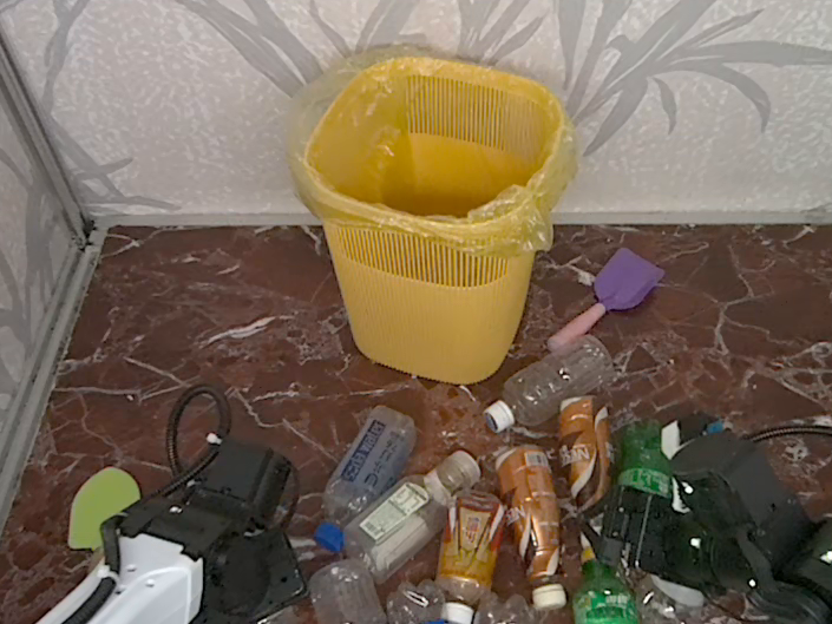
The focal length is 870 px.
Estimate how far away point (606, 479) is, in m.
0.940
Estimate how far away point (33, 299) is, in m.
1.181
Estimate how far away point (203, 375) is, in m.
1.077
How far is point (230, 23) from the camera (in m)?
1.045
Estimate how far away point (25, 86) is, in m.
1.081
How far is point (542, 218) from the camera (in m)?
0.832
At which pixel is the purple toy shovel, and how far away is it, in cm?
(627, 278), 116.6 cm
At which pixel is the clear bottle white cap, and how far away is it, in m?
(537, 394), 0.988 m
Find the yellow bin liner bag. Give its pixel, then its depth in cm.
(425, 143), 105.5 cm
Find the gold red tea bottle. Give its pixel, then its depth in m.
(469, 564), 0.862 m
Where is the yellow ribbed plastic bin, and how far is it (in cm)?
(432, 179), 110.3 cm
